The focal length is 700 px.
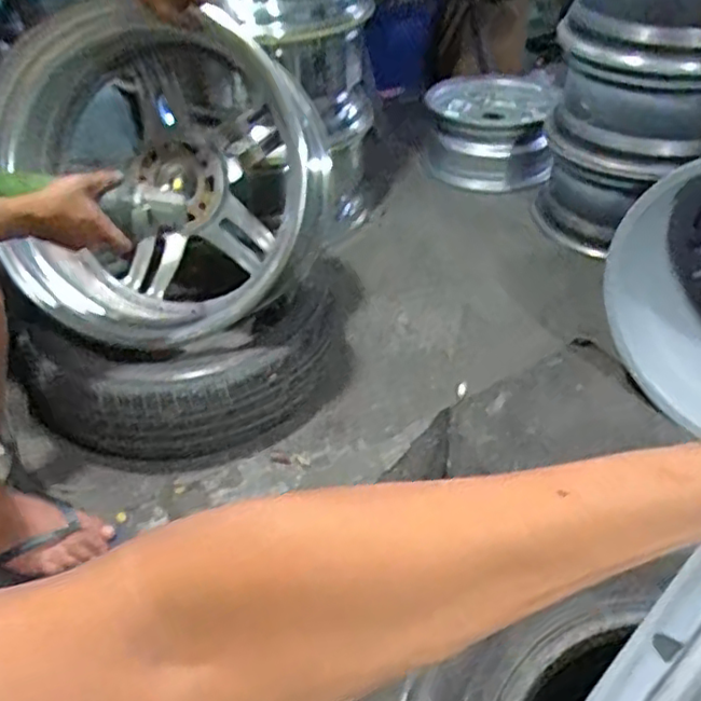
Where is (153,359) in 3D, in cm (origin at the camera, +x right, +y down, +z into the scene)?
(-31.8, 1.5, 113.4)

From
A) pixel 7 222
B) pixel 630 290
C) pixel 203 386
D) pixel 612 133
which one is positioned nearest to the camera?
pixel 7 222

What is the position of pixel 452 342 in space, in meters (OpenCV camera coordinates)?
(0.190, -0.015, 1.312)

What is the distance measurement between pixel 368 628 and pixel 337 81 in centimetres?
140.7

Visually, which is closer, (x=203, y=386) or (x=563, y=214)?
(x=203, y=386)

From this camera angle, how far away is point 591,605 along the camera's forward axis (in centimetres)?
72.4

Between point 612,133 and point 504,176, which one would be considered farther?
point 504,176

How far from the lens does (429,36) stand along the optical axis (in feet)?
6.655

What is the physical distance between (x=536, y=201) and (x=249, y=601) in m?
1.561

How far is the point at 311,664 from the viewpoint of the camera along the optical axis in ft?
0.779

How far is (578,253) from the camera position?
151.1 cm

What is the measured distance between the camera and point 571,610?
712 millimetres

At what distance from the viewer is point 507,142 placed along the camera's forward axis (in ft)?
5.915

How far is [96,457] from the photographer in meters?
1.097

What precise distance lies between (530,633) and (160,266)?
0.880 meters

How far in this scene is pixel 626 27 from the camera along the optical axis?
1365mm

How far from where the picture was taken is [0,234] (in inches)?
34.33

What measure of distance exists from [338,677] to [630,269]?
1002 millimetres

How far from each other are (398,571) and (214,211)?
39.38 inches

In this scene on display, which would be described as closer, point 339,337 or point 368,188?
point 339,337

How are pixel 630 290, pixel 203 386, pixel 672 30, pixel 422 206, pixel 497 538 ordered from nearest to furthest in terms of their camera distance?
pixel 497 538 → pixel 203 386 → pixel 630 290 → pixel 672 30 → pixel 422 206

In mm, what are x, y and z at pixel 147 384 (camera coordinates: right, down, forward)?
(-300, 50, 1036)

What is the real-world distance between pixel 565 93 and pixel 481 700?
1320 mm
